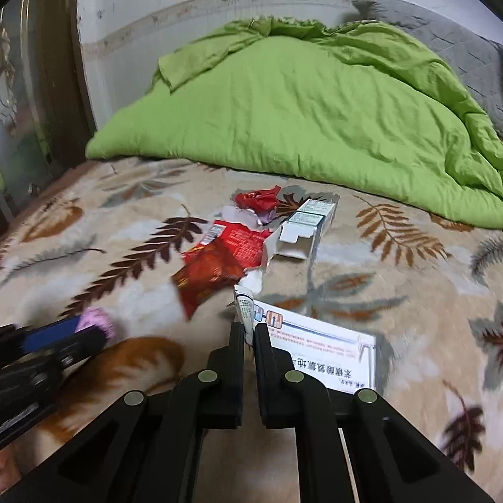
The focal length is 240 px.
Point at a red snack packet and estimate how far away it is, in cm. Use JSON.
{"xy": [213, 267], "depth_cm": 19.7}
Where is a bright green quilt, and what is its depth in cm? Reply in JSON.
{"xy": [355, 105], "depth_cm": 36.1}
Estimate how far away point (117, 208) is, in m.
0.331
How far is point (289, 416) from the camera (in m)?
0.066
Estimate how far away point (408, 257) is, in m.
0.233
